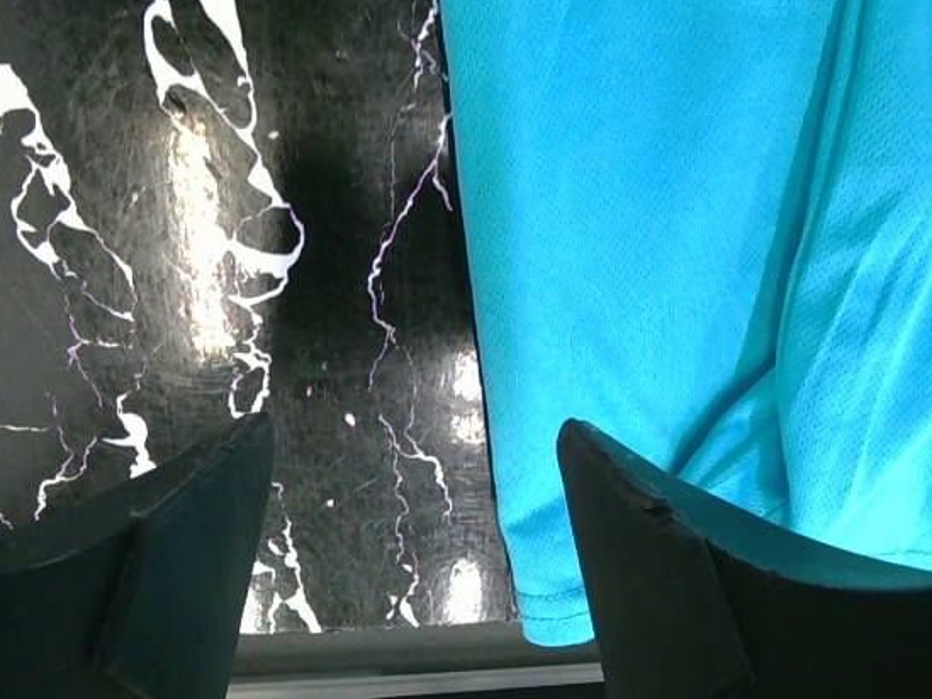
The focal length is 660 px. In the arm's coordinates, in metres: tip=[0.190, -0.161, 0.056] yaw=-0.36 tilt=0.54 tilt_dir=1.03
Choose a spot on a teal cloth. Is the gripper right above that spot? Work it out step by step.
Teal cloth: pixel (712, 133)
Spot straight below the gripper: (400, 363)
Offset right in the picture: about 0.081 m
Offset up in the picture: about 0.066 m
Picture right, in the arm's axes = (cos(yaw), sin(yaw)) = (cos(-0.36), sin(-0.36)) = (0.936, -0.352)
Picture up, in the arm's axes = (-sin(yaw), cos(yaw)) = (0.352, 0.936)
Move = offset right * picture right + offset up * picture up = 0.081 * (0.936, -0.352) + 0.066 * (0.352, 0.936) = (0.099, 0.033) m
New position = tip + move = (0.190, -0.161) + (0.099, 0.033) = (0.289, -0.128) m
Distance to move = sqrt(0.099^2 + 0.033^2) = 0.104 m
Lined up (within 0.02 m)? 0.104 >= 0.02, so no
